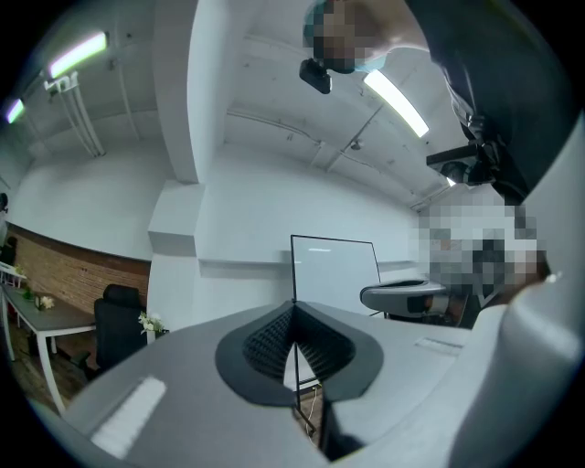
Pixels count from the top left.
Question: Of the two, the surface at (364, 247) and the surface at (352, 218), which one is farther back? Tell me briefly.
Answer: The surface at (352, 218) is more distant.

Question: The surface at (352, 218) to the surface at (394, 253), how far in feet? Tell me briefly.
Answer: I'd say 3.7ft.

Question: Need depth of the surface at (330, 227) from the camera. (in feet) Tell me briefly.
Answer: Looks like 5.7ft.

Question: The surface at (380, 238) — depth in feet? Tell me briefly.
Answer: 7.0ft or so.

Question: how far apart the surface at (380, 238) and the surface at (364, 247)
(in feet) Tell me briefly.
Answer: About 2.6ft apart.

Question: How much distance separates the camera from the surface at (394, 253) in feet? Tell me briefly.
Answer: I'd say 7.2ft.

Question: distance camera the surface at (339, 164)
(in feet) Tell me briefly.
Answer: 7.0ft, roughly.

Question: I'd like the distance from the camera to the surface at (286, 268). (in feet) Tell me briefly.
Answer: I'd say 4.8ft.

